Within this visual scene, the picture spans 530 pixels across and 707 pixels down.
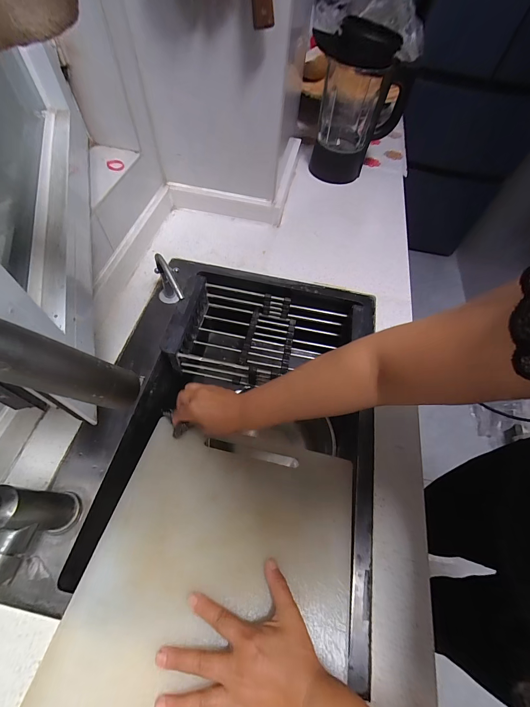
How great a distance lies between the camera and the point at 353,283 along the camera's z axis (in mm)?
653

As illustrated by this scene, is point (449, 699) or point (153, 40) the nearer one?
point (153, 40)

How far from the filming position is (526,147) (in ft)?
4.13

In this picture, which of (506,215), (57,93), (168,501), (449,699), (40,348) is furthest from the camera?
(506,215)

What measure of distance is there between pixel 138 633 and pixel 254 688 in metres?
0.14

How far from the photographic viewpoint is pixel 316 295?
638mm

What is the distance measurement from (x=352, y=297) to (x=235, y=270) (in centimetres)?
25.9

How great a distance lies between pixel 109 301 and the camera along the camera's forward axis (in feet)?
1.92

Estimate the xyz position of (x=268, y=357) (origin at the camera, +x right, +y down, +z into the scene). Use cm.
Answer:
(0.7, 0.8, 63.7)

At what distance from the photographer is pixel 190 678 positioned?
0.30 metres

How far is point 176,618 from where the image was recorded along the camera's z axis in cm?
33.4

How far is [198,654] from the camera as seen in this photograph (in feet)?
1.00

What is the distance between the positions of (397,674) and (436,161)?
5.170 ft

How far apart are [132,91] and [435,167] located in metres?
1.25

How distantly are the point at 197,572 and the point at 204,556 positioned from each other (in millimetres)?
18

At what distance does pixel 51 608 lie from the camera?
34.1cm

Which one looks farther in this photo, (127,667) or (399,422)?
(399,422)

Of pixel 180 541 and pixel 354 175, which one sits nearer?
pixel 180 541

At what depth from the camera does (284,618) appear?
0.32 metres

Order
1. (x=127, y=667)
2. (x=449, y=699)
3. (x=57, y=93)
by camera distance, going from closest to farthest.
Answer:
(x=127, y=667) → (x=57, y=93) → (x=449, y=699)

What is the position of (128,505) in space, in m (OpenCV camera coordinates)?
(-0.189, 0.210, 0.411)

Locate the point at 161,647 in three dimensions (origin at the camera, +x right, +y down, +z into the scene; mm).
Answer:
(-110, 313, 316)

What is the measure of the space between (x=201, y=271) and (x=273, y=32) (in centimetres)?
39.2
